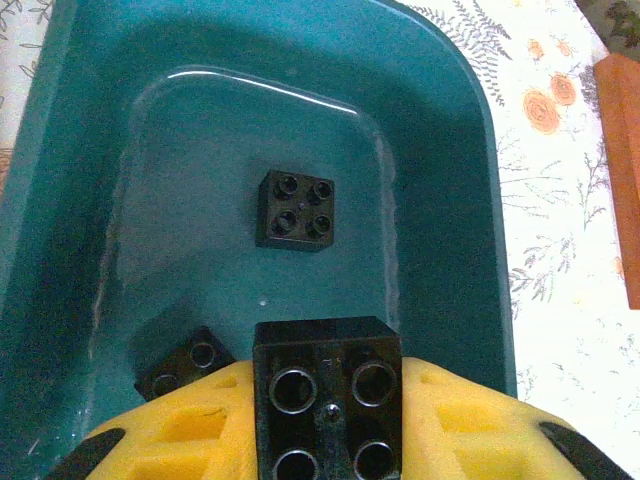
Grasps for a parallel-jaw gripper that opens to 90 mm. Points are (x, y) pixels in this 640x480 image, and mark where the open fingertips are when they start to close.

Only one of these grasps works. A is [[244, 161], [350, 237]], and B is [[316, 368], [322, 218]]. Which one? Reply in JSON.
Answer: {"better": "A", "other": "finger_hits_object"}

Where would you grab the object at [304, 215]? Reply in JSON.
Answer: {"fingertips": [[234, 208], [343, 222]]}

